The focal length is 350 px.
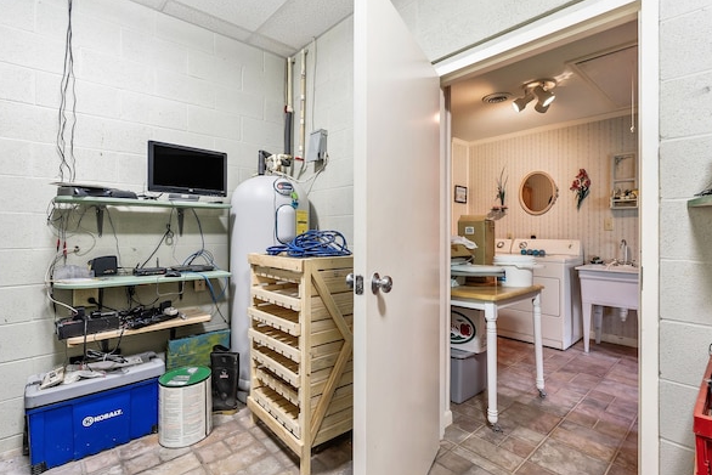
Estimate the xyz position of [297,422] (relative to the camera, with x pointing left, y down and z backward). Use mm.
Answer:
(288, 904, -1701)

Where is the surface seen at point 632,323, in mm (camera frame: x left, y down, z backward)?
(-2845, 890, -3621)

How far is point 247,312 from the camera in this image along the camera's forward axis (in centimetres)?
229

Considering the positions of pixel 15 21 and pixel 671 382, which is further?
pixel 15 21

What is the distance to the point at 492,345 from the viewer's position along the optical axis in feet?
6.79

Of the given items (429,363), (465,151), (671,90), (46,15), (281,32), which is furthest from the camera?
(465,151)

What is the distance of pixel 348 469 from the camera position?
1.71m

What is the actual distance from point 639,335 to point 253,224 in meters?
2.09

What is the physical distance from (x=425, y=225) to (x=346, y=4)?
165 centimetres

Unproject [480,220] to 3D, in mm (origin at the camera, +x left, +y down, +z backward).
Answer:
(-926, -125, -2622)

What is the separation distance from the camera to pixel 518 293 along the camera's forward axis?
2278 millimetres

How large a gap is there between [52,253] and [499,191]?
15.2 ft

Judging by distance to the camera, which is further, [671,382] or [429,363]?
[429,363]

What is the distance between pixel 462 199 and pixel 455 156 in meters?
0.62

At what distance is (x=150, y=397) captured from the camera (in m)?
2.00

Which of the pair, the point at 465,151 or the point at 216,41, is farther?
the point at 465,151

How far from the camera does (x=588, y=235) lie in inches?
155

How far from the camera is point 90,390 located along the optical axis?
70.8 inches

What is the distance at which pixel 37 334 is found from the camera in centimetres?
195

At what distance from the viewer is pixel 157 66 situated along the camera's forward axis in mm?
2362

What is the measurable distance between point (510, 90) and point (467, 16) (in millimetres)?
1739

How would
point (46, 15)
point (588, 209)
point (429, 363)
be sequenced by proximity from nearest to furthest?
point (429, 363)
point (46, 15)
point (588, 209)

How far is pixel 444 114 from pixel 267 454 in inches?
82.0
